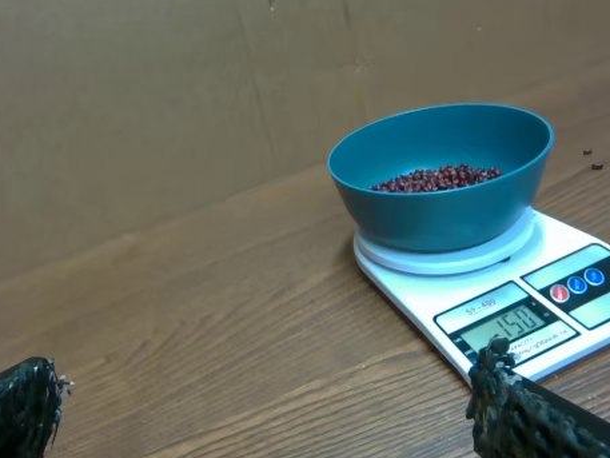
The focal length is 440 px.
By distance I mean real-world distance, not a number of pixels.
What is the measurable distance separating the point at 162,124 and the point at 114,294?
0.750 feet

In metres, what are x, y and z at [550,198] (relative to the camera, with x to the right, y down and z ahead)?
(0.233, -0.029, 0.431)

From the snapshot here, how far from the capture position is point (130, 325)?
0.408 metres

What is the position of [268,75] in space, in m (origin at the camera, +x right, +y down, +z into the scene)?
(-0.049, -0.205, 0.575)

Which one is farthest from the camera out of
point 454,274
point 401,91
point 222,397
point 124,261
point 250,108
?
point 401,91

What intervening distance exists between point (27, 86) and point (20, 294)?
0.838ft

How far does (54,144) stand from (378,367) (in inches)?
18.49

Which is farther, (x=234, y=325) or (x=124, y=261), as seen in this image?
(x=124, y=261)

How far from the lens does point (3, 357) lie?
0.409 metres

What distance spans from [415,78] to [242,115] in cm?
26.3

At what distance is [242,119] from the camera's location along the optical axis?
0.586 meters

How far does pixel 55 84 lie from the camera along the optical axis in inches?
19.44

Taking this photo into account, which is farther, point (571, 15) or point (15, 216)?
point (571, 15)

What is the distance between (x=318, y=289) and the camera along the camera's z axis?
392mm

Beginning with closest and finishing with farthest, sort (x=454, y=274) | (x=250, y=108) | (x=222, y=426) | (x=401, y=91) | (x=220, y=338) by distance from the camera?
(x=222, y=426) < (x=454, y=274) < (x=220, y=338) < (x=250, y=108) < (x=401, y=91)

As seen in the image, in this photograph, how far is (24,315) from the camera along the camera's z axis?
468mm

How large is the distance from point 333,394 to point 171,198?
1.308 feet

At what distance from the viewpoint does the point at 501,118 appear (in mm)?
381

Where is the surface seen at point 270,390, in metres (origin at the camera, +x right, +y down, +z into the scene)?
(-0.025, 0.115, 0.307)

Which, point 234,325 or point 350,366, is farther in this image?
point 234,325

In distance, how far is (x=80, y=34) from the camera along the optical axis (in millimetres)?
482

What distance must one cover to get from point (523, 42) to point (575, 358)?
1.875 ft

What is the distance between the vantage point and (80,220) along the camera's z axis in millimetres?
568
